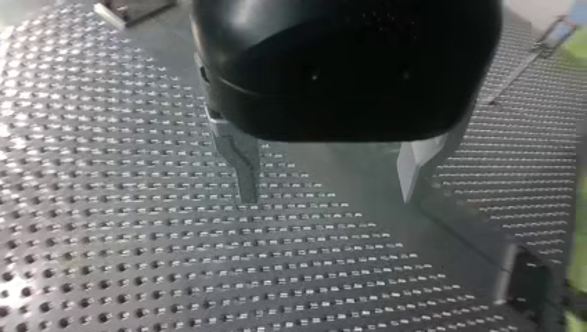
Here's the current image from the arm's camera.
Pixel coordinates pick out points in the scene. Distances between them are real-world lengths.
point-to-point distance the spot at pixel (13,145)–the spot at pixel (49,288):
15 cm.
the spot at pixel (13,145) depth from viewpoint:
40 cm.
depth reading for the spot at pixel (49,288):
34 cm.
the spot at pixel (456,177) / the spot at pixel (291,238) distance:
28 cm.
